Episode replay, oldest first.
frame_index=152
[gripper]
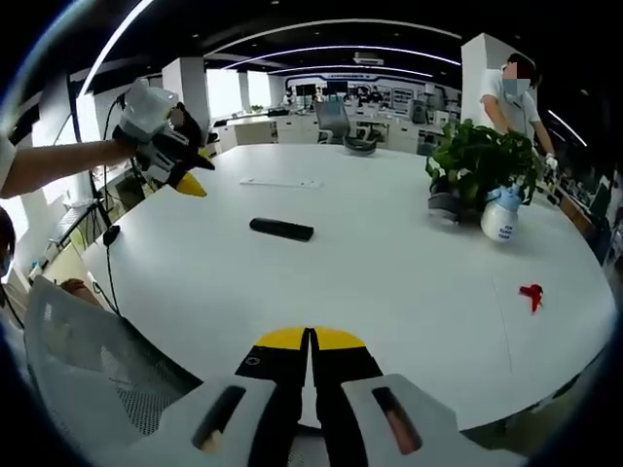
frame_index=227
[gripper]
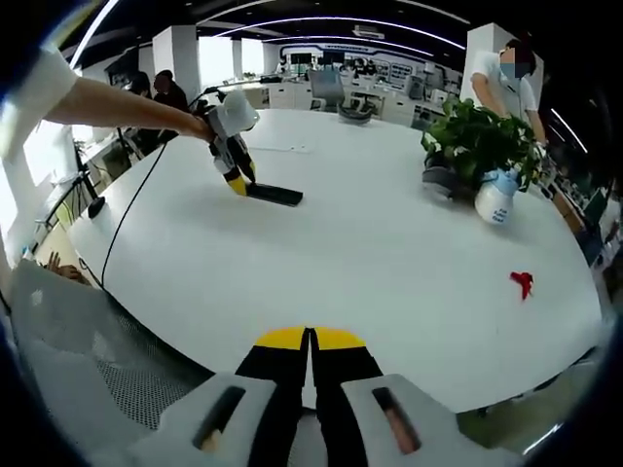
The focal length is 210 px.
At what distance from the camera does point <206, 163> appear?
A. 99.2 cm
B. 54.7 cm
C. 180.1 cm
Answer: B. 54.7 cm
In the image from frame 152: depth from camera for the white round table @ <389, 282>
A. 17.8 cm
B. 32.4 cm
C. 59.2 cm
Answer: B. 32.4 cm
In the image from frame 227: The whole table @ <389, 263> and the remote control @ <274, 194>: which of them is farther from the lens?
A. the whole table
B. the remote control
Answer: B. the remote control
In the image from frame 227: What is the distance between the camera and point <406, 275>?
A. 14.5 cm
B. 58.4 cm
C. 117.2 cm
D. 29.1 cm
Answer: D. 29.1 cm
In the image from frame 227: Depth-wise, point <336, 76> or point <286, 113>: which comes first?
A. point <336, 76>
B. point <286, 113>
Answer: B. point <286, 113>
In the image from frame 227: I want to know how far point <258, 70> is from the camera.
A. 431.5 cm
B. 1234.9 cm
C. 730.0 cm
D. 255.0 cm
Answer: A. 431.5 cm
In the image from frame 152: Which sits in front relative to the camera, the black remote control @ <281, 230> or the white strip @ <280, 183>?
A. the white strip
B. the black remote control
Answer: B. the black remote control
